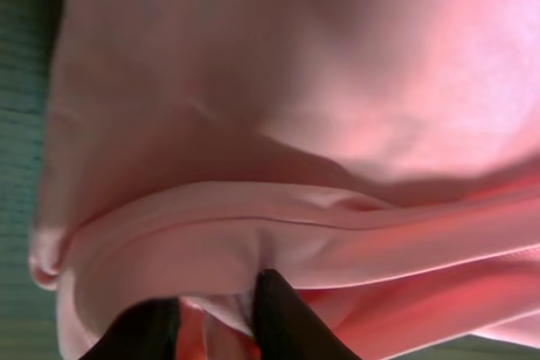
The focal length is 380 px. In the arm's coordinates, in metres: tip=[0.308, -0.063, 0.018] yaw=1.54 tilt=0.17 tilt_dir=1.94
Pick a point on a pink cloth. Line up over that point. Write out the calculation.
Pink cloth: at (320, 103)
Going straight down, the gripper lands at: (200, 224)
Error right in the picture ≈ 0.036 m
Error up in the picture ≈ 0.039 m
Picture right, in the arm's axes = (cos(yaw), sin(yaw)) = (cos(1.54), sin(1.54)) = (0.031, 1.000)
Picture up, in the arm's axes = (-sin(yaw), cos(yaw)) = (-1.000, 0.031)
Move = error right × picture right + error up × picture up = 0.036 × (0.031, 1.000) + 0.039 × (-1.000, 0.031) = (-0.038, 0.037) m
New position = tip + move = (0.308, -0.063) + (-0.038, 0.037) = (0.270, -0.026) m
Distance to move = √((-0.038)² + 0.037²) = 0.053 m
Already lined up (within 0.02 m)? 0.053 ≥ 0.02, so no
